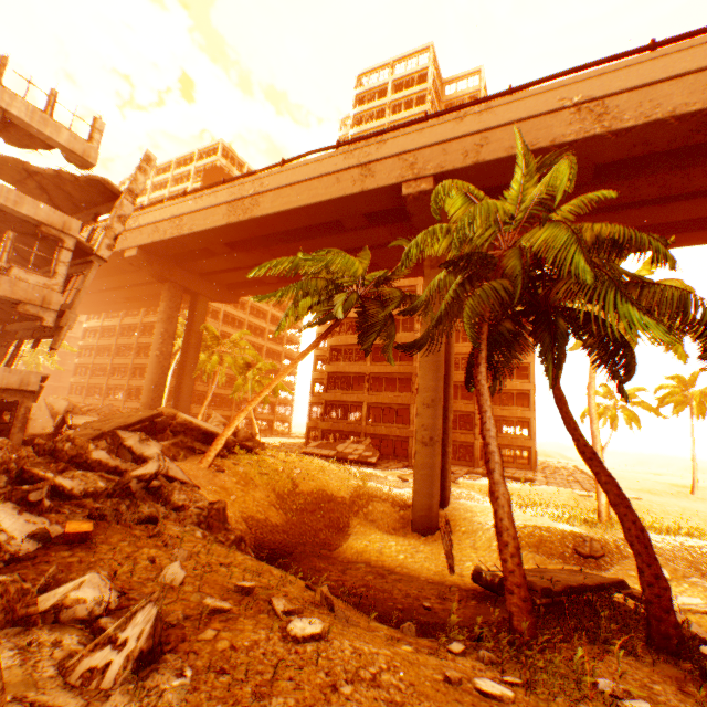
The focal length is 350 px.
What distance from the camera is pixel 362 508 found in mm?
19391

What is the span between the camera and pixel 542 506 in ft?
69.8

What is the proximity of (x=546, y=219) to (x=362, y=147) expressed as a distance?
1383cm

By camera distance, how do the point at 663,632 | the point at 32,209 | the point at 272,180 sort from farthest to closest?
the point at 272,180, the point at 32,209, the point at 663,632

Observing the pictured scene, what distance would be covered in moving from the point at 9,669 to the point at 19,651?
0.29m

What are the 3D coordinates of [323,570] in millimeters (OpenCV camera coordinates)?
(-1019, 7282, 11859)

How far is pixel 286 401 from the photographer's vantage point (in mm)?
64562

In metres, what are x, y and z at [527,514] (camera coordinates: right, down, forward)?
(9.48, 8.76, 19.27)

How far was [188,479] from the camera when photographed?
12.6 m

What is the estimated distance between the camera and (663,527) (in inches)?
719

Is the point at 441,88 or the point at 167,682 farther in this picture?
the point at 441,88

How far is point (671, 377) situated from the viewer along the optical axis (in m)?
35.8

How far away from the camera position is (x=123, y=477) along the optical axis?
28.1 feet

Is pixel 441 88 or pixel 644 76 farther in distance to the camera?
pixel 441 88

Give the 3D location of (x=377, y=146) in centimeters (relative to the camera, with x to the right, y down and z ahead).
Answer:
(129, -1126, 1922)

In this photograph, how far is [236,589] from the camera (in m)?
5.46

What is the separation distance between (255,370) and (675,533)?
28.9 metres

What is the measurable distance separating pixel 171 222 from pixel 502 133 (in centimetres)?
2300

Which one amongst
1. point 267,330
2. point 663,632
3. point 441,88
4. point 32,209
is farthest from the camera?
point 267,330

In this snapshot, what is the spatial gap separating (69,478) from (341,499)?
13876 mm

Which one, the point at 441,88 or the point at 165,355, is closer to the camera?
the point at 165,355

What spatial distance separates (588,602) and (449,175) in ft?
57.7

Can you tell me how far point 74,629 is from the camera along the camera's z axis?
4.10 meters
